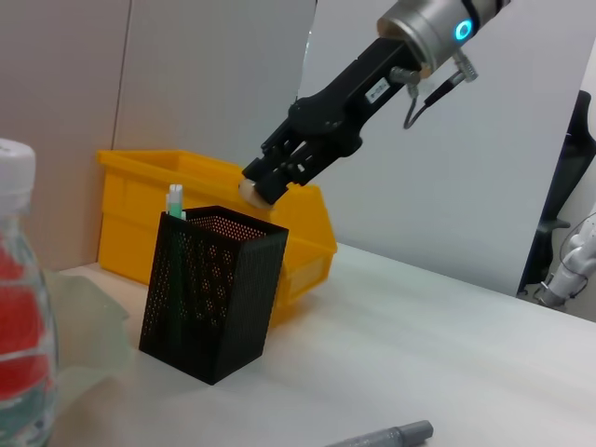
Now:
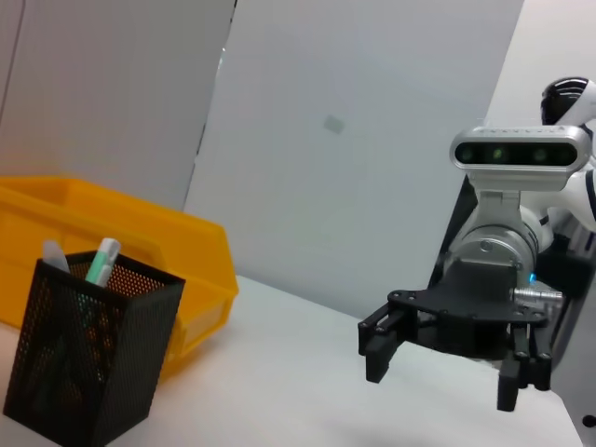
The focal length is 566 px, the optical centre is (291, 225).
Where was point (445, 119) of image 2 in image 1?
[545, 70]
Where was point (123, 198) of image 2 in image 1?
[227, 167]
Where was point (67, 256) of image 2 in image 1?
[185, 210]
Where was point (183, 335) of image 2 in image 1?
[289, 285]
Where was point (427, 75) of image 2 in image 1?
[524, 26]
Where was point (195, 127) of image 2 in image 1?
[288, 100]
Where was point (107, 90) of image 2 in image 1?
[208, 68]
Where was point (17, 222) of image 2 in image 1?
[139, 188]
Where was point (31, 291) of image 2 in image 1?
[157, 241]
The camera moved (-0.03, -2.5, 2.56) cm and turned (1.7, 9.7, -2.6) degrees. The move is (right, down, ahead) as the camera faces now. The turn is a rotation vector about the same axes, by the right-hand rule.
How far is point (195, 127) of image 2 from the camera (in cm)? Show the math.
Same point in image 1: (288, 100)
Lens distortion: small
Without the rotation = (288, 100) rotated by (-1.7, -9.7, 2.6) degrees = (197, 114)
Shift in y = 114 - 127 = -13 px
Pixels from centre = 114 - 225 = -111 px
Depth = (focal length * move down - pixels from centre * move ahead) / shift = (566 * (-2.5) - (-111) * 2.56) / (-13) = (-1415 - (-284.16)) / (-13) = -1130.84 / (-13) = 87.0 cm
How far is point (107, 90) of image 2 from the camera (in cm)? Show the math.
Same point in image 1: (208, 68)
Lens distortion: small
Without the rotation = (208, 68) rotated by (-1.7, -9.7, 2.6) degrees = (115, 74)
Shift in y = 74 - 90 = -16 px
Pixels from centre = 74 - 225 = -151 px
Depth = (focal length * move down - pixels from centre * move ahead) / shift = (566 * (-2.5) - (-151) * 2.56) / (-16) = (-1415 - (-386.56)) / (-16) = -1028.44 / (-16) = 64.3 cm
